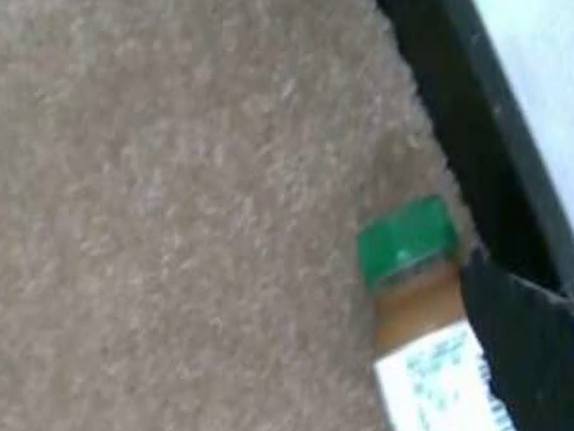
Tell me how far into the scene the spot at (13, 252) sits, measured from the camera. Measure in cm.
29.7
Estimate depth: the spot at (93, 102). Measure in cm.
31.7
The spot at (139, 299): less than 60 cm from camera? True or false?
true
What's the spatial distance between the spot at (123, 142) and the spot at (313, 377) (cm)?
13.0
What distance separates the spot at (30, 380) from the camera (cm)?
28.6
